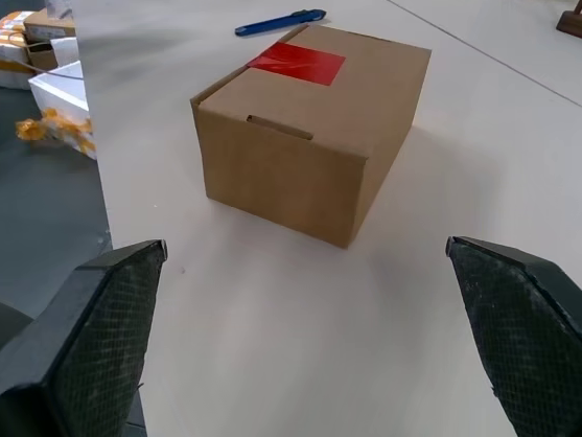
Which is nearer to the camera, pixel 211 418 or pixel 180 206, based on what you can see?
pixel 211 418

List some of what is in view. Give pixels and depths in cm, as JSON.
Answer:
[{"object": "box", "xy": [307, 150], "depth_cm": 19.6}]

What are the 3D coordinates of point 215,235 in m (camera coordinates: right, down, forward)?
(-0.042, 0.009, 0.229)

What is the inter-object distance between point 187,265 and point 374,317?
0.097m

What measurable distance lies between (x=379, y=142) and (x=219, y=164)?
8.7 centimetres

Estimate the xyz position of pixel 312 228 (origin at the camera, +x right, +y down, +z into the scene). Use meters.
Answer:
(0.012, 0.005, 0.226)

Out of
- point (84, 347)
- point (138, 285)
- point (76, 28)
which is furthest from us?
point (76, 28)

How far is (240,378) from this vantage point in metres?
0.169

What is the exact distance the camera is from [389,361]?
176 mm

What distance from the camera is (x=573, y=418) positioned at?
0.061m

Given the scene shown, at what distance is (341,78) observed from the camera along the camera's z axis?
0.244 metres

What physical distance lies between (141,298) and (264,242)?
142mm

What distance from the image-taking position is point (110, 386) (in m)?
0.068

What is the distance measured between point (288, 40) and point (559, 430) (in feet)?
0.891

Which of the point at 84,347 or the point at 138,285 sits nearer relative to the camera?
the point at 84,347

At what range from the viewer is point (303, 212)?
223 millimetres

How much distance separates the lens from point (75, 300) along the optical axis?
66mm

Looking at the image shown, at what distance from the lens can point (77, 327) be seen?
6.1cm
